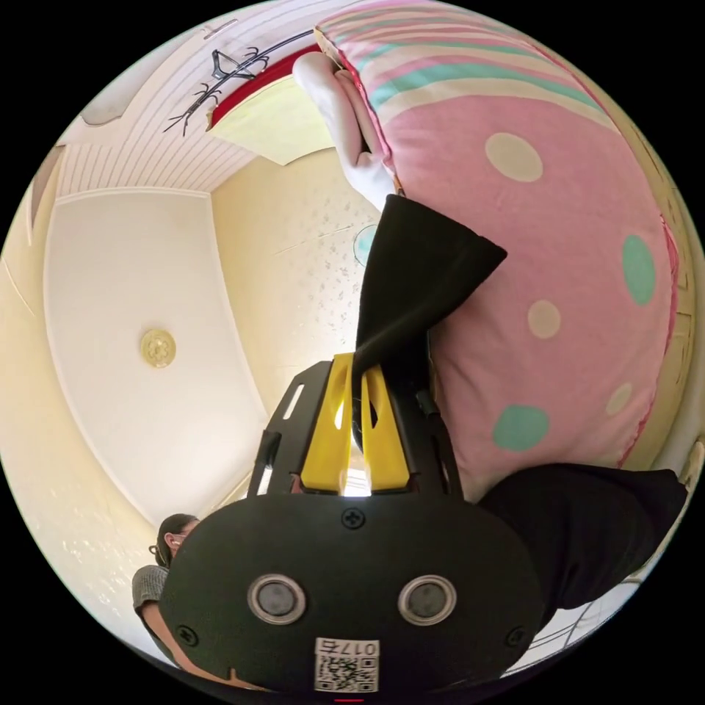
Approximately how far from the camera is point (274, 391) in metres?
2.913

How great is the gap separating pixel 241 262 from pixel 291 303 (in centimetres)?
84.0

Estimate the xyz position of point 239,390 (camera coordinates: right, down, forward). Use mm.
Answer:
(-1628, 433, 2662)

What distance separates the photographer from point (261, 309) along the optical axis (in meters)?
2.331

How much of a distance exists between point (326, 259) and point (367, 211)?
2.004 feet

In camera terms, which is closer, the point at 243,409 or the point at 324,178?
the point at 324,178

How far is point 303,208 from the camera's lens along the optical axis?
5.531 ft

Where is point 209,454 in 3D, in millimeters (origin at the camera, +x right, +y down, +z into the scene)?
(-1889, 1239, 2160)

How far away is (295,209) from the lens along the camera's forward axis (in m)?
1.706

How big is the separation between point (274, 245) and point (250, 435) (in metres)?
2.672

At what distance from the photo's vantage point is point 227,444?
7.991ft

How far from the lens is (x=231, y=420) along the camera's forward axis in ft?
8.303

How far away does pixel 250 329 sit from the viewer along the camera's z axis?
98.78 inches

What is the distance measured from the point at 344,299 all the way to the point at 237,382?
1.902m

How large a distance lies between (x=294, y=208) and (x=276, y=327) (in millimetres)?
1365

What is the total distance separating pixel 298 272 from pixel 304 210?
25.40 inches

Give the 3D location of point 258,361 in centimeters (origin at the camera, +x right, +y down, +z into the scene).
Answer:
(-132.8, 2.5, 272.4)

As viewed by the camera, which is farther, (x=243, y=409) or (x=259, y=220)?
(x=243, y=409)

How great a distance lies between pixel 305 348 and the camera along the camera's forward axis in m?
2.413

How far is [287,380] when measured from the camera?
2.601 metres

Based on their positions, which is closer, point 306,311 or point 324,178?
point 324,178
